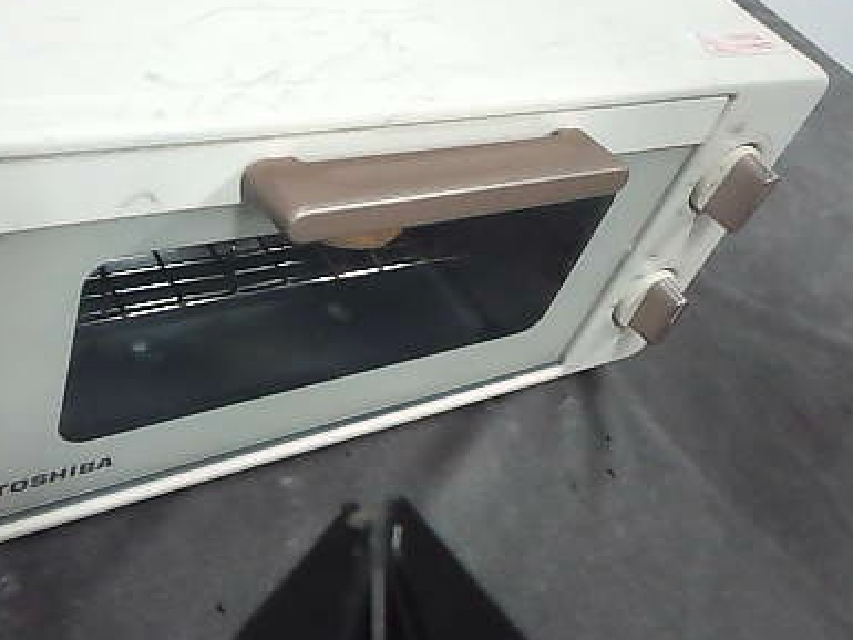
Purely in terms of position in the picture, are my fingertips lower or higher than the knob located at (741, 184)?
Lower
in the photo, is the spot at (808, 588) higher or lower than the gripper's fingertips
Lower
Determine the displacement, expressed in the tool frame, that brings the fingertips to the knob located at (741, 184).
Right 155mm, down 37mm and forward 306mm
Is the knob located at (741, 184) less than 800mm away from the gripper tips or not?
Yes
